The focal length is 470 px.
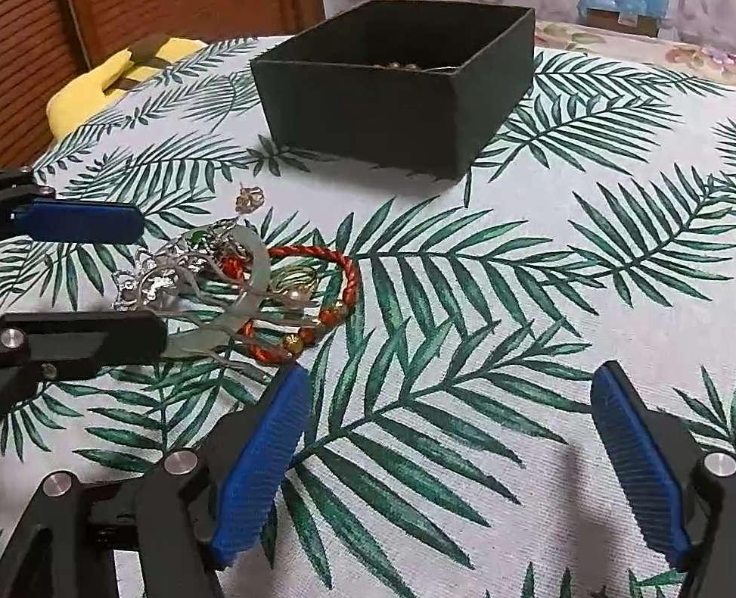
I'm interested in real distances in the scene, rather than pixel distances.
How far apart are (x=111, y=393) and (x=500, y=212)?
18.8cm

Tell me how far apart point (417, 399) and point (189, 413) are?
84 millimetres

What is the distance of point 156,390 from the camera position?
0.170 meters

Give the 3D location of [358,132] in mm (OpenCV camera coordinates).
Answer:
(-7, -85, 231)

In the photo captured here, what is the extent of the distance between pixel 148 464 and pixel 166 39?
825 millimetres

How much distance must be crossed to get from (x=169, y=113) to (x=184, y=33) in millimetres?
840

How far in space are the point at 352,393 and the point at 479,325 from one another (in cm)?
5.1

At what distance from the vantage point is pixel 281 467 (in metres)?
0.101

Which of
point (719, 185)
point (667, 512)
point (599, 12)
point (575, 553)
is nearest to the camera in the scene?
point (667, 512)

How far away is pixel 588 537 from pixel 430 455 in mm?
53

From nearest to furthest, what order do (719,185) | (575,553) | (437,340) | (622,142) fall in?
(575,553) < (437,340) < (719,185) < (622,142)

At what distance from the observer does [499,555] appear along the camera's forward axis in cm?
11.1

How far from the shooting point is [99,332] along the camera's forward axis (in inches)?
4.76

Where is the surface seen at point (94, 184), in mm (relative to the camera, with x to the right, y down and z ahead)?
(-209, -77, 300)

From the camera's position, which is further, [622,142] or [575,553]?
[622,142]

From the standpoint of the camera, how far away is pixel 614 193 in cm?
19.6

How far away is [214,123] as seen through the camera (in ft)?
1.054

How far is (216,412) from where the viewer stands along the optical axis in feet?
0.523

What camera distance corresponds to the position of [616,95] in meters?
0.257

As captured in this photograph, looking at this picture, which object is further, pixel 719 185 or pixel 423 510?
pixel 719 185

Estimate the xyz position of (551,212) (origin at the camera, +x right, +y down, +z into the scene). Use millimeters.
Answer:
(82, -38, 194)

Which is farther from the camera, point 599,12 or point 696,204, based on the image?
point 599,12

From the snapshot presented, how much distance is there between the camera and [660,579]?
93 millimetres
